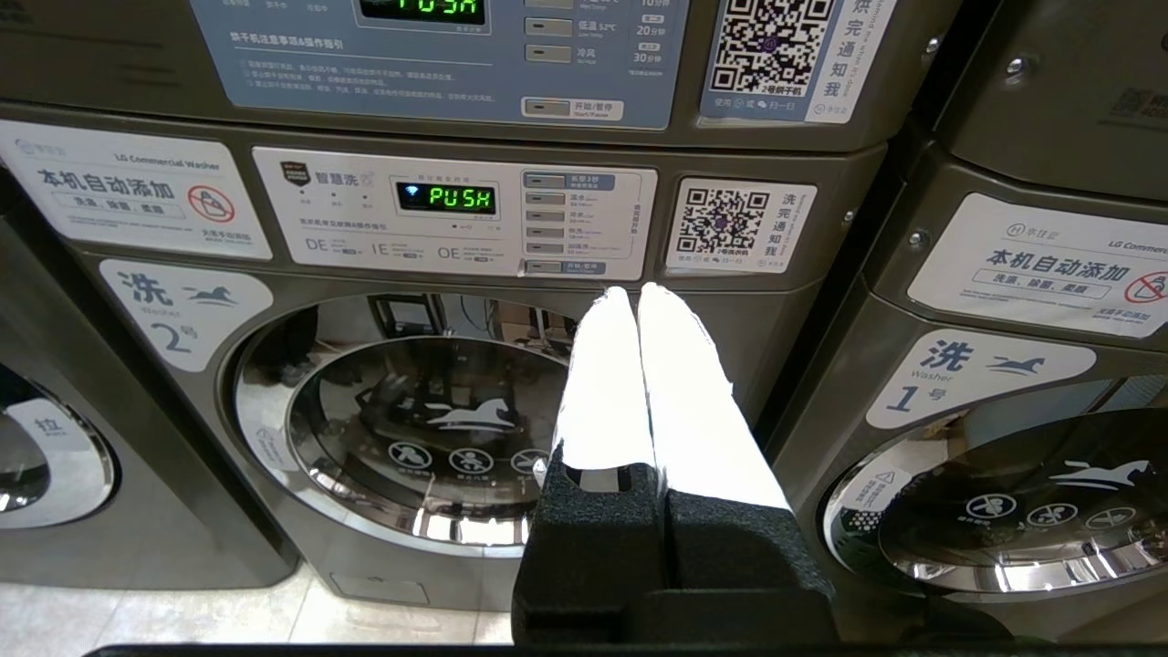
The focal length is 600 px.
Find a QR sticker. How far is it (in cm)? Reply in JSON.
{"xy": [772, 33], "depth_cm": 35.0}
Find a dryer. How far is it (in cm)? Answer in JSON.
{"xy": [131, 514], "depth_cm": 88.4}
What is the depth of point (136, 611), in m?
1.10
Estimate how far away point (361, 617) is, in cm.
111.5
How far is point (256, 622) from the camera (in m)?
1.10
